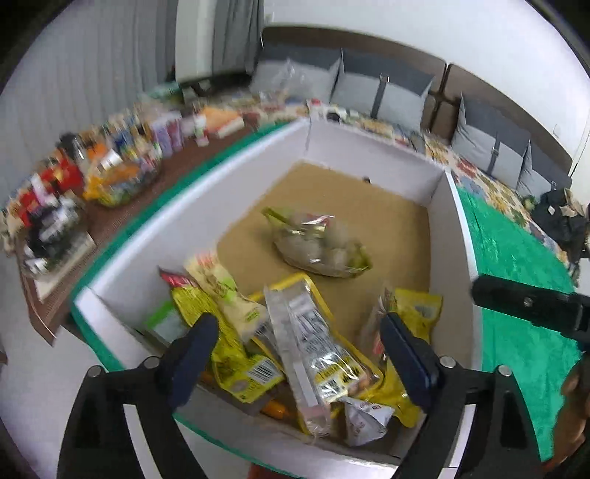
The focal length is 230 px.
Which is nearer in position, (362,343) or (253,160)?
(362,343)

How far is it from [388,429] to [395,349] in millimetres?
157

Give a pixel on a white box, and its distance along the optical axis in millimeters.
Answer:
(122, 258), 148 millimeters

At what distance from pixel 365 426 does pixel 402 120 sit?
1.346 m

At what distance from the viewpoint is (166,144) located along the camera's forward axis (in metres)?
0.543

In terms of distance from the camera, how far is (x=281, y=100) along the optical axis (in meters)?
1.069

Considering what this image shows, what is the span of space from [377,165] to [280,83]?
3.457 ft

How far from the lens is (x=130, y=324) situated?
16.8 centimetres

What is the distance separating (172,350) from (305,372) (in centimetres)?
12.8

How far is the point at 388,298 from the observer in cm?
25.5

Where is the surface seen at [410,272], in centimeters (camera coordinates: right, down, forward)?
(16.0, 2.7, 29.8)

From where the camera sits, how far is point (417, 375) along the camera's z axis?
0.065 meters

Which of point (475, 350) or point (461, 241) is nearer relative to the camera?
point (475, 350)

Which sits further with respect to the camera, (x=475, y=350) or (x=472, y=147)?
(x=472, y=147)

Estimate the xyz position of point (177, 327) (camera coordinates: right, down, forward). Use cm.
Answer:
(-11.6, 7.1, 18.7)

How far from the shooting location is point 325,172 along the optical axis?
1.444 feet

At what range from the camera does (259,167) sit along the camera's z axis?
1.017 ft

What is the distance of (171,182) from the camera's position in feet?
1.637
